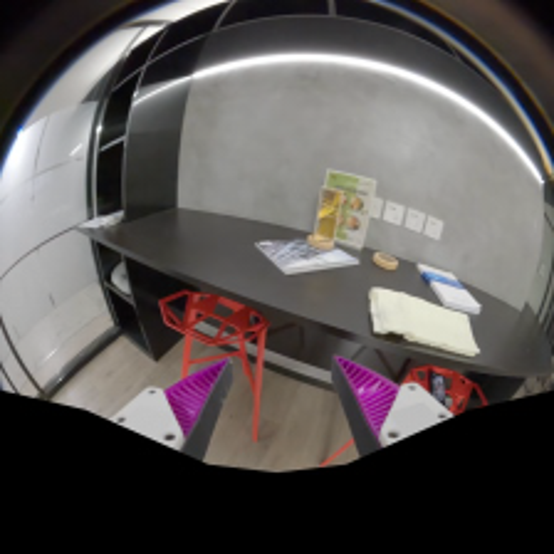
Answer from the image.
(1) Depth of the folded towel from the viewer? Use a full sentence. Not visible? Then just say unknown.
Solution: The folded towel lies at roughly 17.8 in from the camera.
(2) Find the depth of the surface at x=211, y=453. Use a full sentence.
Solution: From the look of it, the surface at x=211, y=453 is 32.4 in from the camera.
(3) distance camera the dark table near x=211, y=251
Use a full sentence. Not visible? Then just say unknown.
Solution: Along the camera's viewing axis, the dark table near x=211, y=251 is 27.2 in out.
